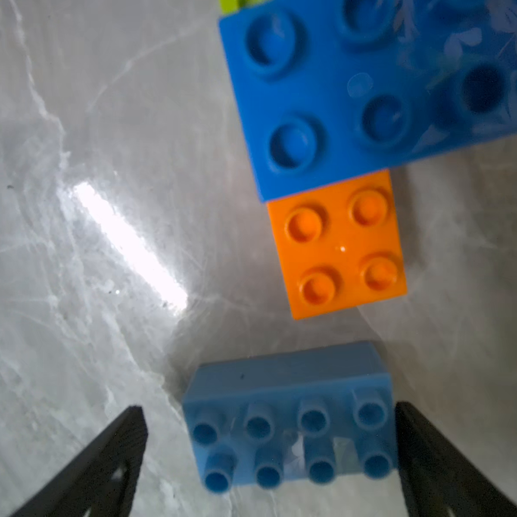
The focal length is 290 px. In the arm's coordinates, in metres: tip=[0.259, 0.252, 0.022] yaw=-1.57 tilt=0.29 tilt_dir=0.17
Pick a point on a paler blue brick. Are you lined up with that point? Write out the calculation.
Paler blue brick: at (291, 430)
Going straight down, the gripper lands at: (263, 423)
Error right in the image ≈ 0.009 m
Error up in the image ≈ 0.003 m
Image right, in the arm's axes = (cos(yaw), sin(yaw)) = (cos(-1.57), sin(-1.57)) = (0.001, -1.000)
Image up, in the arm's axes = (-sin(yaw), cos(yaw)) = (1.000, 0.001)
Move = error right × image right + error up × image up = 0.009 × (0.001, -1.000) + 0.003 × (1.000, 0.001) = (0.003, -0.009) m
New position = tip + move = (0.259, 0.252) + (0.003, -0.009) = (0.262, 0.243) m
Length of the move = √(0.003² + (-0.009)²) = 0.009 m
Lined up (within 0.02 m)? 0.009 < 0.02, so yes
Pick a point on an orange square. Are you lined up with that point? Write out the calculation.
Orange square: at (337, 245)
Going straight down, the gripper lands at: (263, 423)
Error right in the image ≈ 0.021 m
Error up in the image ≈ 0.055 m
Image right, in the arm's axes = (cos(yaw), sin(yaw)) = (cos(-1.57), sin(-1.57)) = (0.001, -1.000)
Image up, in the arm's axes = (-sin(yaw), cos(yaw)) = (1.000, 0.001)
Move = error right × image right + error up × image up = 0.021 × (0.001, -1.000) + 0.055 × (1.000, 0.001) = (0.055, -0.021) m
New position = tip + move = (0.259, 0.252) + (0.055, -0.021) = (0.314, 0.231) m
Length of the move = √(0.055² + (-0.021)²) = 0.059 m
Lined up (within 0.02 m)? 0.059 ≥ 0.02, so no
